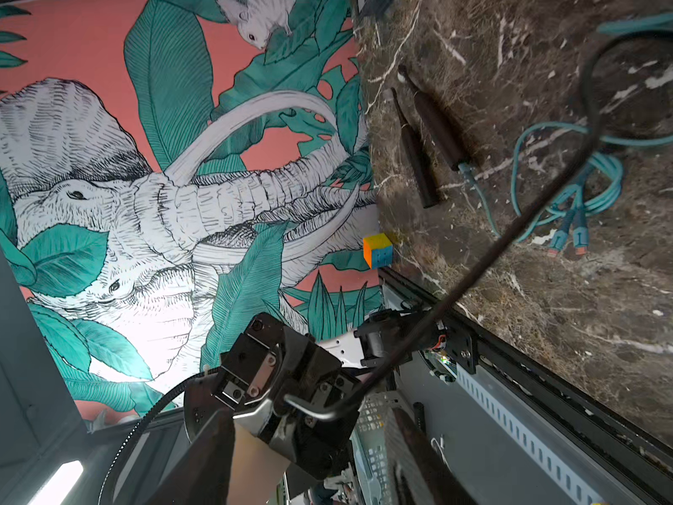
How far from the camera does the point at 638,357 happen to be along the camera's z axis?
0.248 metres

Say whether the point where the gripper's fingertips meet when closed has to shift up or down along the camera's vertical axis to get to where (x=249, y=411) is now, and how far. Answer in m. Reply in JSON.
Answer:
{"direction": "down", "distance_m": 0.037}

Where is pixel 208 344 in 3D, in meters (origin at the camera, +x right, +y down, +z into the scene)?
(-0.370, 0.248, 0.770)

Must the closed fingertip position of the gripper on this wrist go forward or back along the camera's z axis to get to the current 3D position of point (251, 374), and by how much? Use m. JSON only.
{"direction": "forward", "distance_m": 0.103}

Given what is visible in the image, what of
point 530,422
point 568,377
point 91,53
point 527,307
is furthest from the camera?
point 91,53

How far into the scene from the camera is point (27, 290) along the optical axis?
2.067 feet

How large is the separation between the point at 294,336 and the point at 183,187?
63.9cm

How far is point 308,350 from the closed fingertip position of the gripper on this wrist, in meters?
0.093

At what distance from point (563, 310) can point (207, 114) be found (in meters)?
0.742

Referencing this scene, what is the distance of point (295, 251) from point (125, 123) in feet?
1.646

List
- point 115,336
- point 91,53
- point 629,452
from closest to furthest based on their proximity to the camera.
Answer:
point 629,452
point 91,53
point 115,336

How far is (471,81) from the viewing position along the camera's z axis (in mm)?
356

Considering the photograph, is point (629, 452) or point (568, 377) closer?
point (629, 452)

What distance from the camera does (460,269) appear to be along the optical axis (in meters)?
0.451

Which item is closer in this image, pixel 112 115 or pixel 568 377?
pixel 568 377

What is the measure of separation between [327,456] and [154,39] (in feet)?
2.719

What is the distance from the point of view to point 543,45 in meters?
0.270

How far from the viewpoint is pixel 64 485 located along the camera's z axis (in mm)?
578

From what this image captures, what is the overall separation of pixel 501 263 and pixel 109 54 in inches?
33.99

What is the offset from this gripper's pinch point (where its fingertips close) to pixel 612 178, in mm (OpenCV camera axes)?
(211, -103, 140)

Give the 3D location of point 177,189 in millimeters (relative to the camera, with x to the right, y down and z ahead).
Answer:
(-403, -148, 675)

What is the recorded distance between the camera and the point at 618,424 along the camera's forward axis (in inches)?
10.74

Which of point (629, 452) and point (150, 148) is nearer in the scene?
point (629, 452)

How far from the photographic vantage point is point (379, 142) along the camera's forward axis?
2.133 feet

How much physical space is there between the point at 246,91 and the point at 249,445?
2.346 feet

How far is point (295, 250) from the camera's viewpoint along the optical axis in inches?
30.64

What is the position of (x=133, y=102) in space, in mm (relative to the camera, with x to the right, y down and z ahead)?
(-479, -327, 621)
